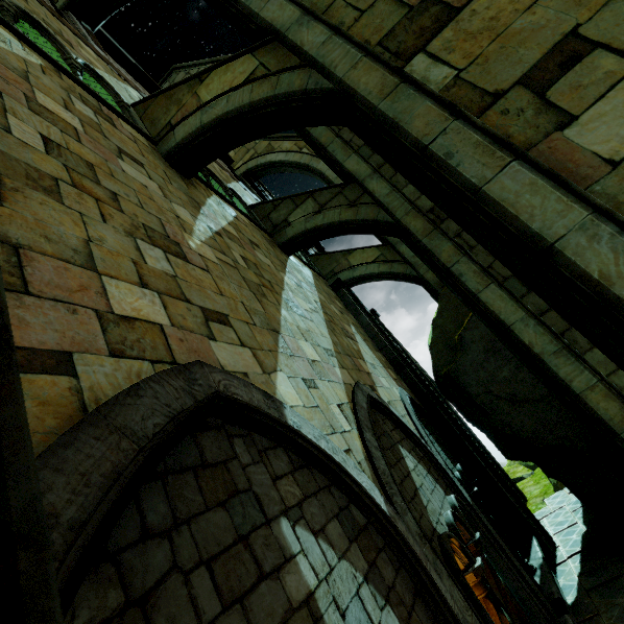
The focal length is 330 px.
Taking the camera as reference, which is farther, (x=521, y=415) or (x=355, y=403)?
(x=521, y=415)

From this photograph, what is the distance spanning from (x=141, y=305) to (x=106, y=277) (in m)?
0.31

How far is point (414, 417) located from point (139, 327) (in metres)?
7.39

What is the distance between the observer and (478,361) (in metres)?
9.39

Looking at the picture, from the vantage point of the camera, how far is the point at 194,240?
4590mm

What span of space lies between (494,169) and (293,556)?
3968 mm

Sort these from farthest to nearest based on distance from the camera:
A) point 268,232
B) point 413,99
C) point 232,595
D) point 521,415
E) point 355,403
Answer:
point 268,232 > point 521,415 > point 355,403 > point 413,99 > point 232,595

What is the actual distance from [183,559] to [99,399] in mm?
899

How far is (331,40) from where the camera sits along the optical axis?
498cm

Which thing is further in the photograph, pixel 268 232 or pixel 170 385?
pixel 268 232

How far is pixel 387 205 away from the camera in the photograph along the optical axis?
8.70m

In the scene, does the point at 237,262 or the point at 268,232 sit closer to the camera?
the point at 237,262

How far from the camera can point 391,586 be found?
2768 mm

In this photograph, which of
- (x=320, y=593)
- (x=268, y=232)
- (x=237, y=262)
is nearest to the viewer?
(x=320, y=593)

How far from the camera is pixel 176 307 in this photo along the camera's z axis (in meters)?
3.00

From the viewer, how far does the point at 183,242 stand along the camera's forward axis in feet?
13.8

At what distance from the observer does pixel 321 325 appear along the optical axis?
24.3 feet

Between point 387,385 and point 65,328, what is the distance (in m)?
7.86

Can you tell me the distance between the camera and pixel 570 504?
10880 mm

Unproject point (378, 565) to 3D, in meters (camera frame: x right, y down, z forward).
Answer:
(0.56, 2.17, 2.83)

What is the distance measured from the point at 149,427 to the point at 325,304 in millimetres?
8051

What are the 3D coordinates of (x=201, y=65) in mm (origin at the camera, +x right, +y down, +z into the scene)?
(-4470, -9992, 13637)

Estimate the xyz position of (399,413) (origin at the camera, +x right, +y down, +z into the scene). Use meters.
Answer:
(1.95, 2.28, 7.47)
